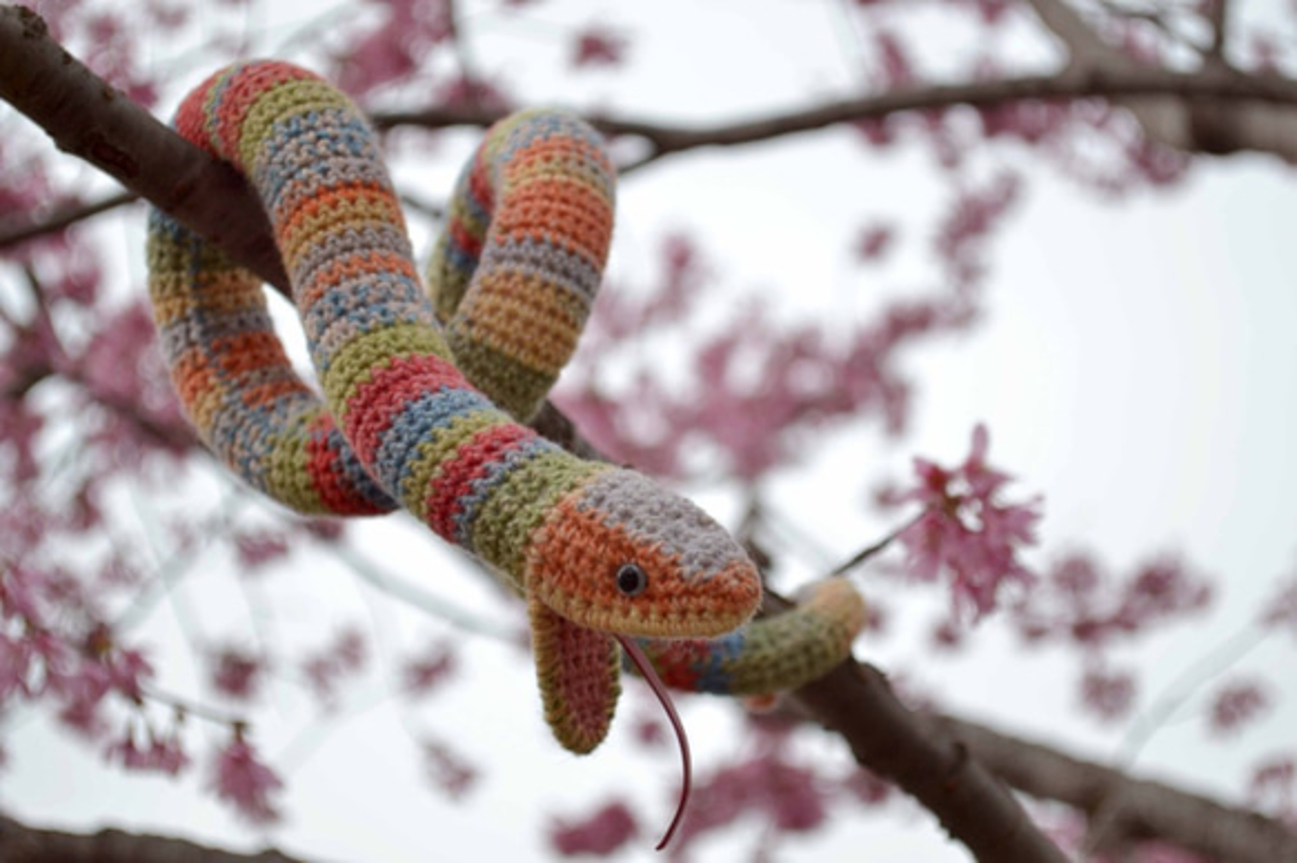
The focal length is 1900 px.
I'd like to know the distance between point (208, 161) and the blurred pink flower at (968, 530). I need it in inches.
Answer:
Around 9.4 inches
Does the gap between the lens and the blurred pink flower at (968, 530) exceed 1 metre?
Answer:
Nope
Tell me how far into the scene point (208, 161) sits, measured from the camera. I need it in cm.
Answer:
Around 44.6 centimetres
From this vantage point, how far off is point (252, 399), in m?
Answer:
Around 0.446 metres
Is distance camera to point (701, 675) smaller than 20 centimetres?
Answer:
Nope
